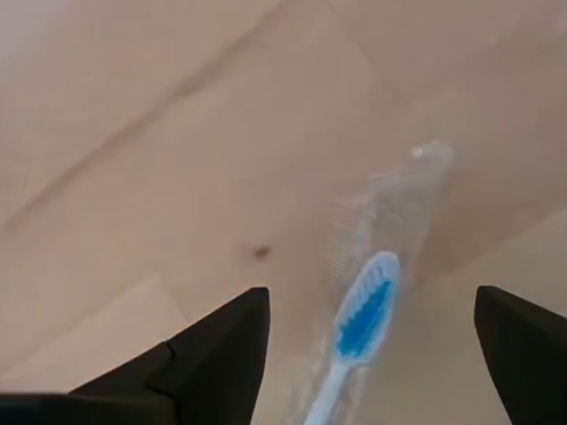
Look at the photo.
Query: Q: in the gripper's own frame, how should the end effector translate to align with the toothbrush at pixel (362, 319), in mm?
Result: Left by 0 millimetres; down by 16 millimetres.
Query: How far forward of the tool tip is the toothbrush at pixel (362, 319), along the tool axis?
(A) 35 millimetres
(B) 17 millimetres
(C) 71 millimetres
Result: (B) 17 millimetres
